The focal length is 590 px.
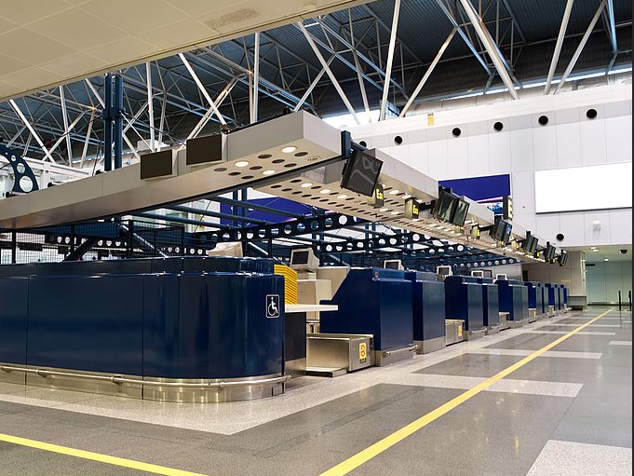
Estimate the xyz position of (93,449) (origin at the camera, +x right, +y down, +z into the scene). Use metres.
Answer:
(-1.65, 1.57, 4.28)

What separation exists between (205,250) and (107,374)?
553 inches

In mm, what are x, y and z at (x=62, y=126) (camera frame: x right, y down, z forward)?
(-20269, -8904, 46435)

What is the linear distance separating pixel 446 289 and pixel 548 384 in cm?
800

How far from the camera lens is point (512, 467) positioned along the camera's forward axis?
13.0 ft

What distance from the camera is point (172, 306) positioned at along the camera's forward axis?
21.0 feet

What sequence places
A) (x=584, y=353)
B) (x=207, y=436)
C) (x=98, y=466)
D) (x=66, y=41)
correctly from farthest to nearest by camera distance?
1. (x=584, y=353)
2. (x=66, y=41)
3. (x=207, y=436)
4. (x=98, y=466)

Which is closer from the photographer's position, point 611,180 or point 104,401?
point 104,401

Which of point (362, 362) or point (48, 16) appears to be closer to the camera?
point (48, 16)

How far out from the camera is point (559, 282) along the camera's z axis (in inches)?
1603

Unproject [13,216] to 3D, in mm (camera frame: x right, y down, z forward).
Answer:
(-5371, -379, 10243)

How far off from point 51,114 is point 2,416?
41824 millimetres

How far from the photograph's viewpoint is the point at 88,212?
10193 mm

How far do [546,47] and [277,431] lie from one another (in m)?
35.9

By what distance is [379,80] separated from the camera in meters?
40.2

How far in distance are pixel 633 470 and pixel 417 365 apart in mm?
7967

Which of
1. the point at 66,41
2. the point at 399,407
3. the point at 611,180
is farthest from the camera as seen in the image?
the point at 611,180

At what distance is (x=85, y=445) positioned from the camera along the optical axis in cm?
438

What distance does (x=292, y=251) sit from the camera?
10.7m

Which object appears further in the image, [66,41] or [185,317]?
[66,41]

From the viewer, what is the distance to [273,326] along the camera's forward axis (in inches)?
267

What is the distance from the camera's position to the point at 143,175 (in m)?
8.36

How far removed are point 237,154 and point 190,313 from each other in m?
2.35
